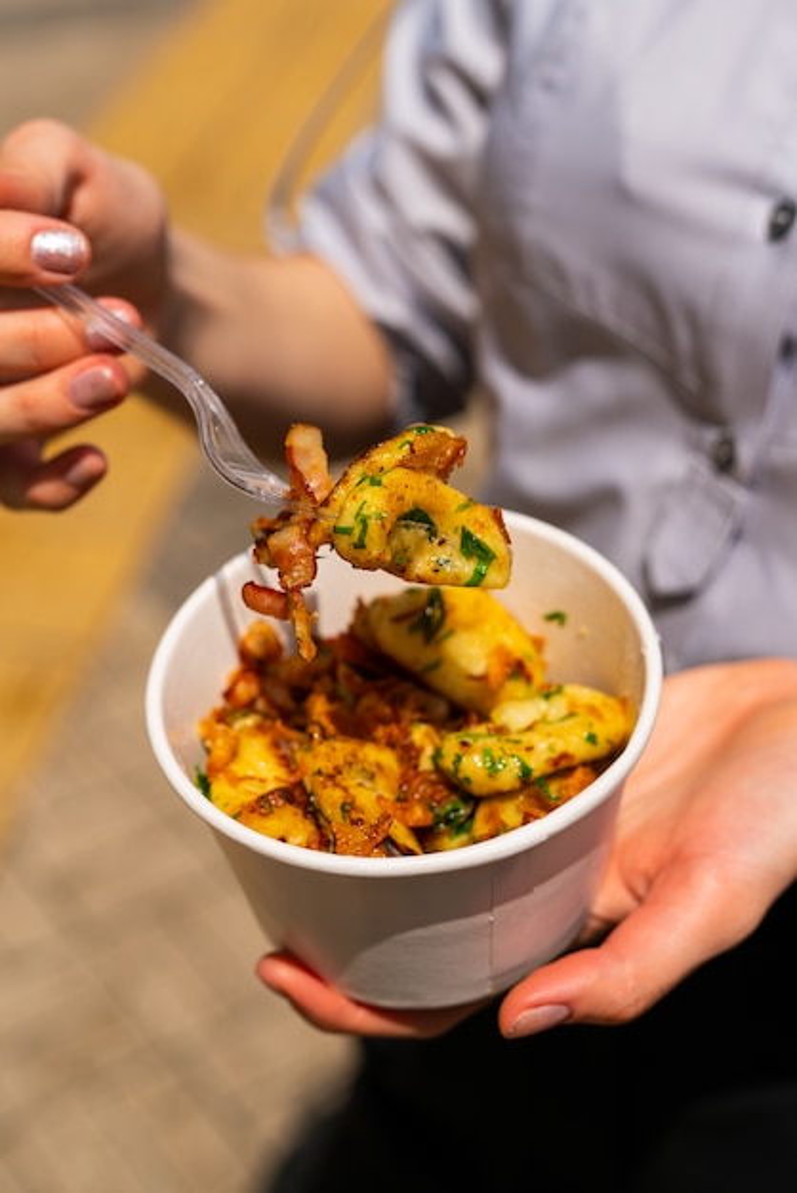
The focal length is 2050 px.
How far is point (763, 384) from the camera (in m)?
0.53
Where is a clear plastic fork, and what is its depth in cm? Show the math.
Position in the image: (189, 385)
Edge pixels: (37, 286), (285, 500)
Size in the image = sqrt((285 - 37)^2 + (500 - 286)^2) = 328 px
Physical size: about 7.8 cm
Distance = focal length * physical size / size in the image = 2050 * 7.8 / 328 = 48.8 cm
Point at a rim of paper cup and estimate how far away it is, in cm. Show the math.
Position in the image: (439, 858)
Edge pixels: (172, 786), (656, 702)
Size in the image = sqrt((656 - 172)^2 + (786 - 702)^2) = 491 px
Physical size: about 10.4 cm
Distance = focal length * physical size / size in the image = 2050 * 10.4 / 491 = 43.4 cm
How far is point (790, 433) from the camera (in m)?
0.53
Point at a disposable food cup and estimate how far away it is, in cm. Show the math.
Position in the image: (445, 890)
Edge pixels: (250, 898), (658, 647)
Size in the image = sqrt((658 - 250)^2 + (898 - 647)^2) = 479 px
Physical size: about 11.0 cm
Distance = focal length * physical size / size in the image = 2050 * 11.0 / 479 = 47.1 cm
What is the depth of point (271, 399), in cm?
64.8
